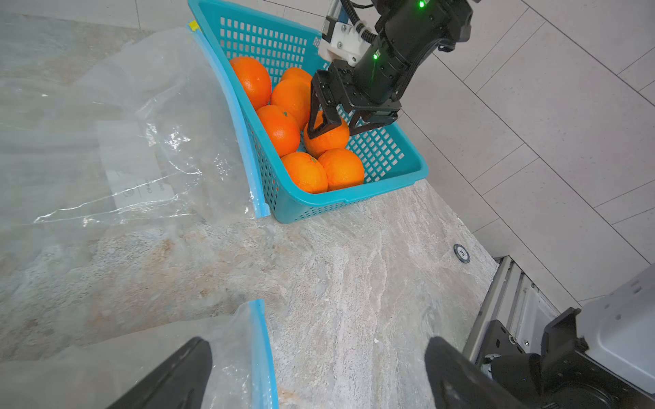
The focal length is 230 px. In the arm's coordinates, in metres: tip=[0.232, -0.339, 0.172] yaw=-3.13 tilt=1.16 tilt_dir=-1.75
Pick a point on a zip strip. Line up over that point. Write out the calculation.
Zip strip: at (264, 353)
Going straight down, the gripper lands at: (249, 371)
Offset right in the picture ~ 0.010 m
Offset up in the picture ~ 0.013 m
Picture right, in the arm's axes = (cos(yaw), sin(yaw)) = (cos(-3.13), sin(-3.13)) = (-1.000, -0.012)
Picture up, in the arm's axes = (-sin(yaw), cos(yaw)) = (0.012, -1.000)
Move = offset right * picture right + offset up * picture up = 0.010 * (-1.000, -0.012) + 0.013 * (0.012, -1.000) = (-0.010, -0.013) m
Target = tip + move = (0.232, -0.339) + (-0.010, -0.013) = (0.222, -0.352) m
Length of the move = sqrt((-0.010)**2 + (-0.013)**2) = 0.016 m
Lined up before the move (within 0.02 m)? 0.016 < 0.02, so yes
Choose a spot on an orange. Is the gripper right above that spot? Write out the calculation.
Orange: at (327, 139)
Going straight down, the gripper lands at: (249, 371)
Offset right in the picture ~ 0.050 m
Offset up in the picture ~ 0.263 m
Picture right, in the arm's axes = (cos(yaw), sin(yaw)) = (cos(-3.13), sin(-3.13)) = (-1.000, -0.012)
Picture up, in the arm's axes = (-sin(yaw), cos(yaw)) = (0.012, -1.000)
Move = offset right * picture right + offset up * picture up = 0.050 * (-1.000, -0.012) + 0.263 * (0.012, -1.000) = (-0.047, -0.264) m
Target = tip + move = (0.232, -0.339) + (-0.047, -0.264) = (0.185, -0.603) m
Length of the move = sqrt((-0.047)**2 + (-0.264)**2) = 0.268 m
Lined up (within 0.02 m)? 0.268 >= 0.02, so no
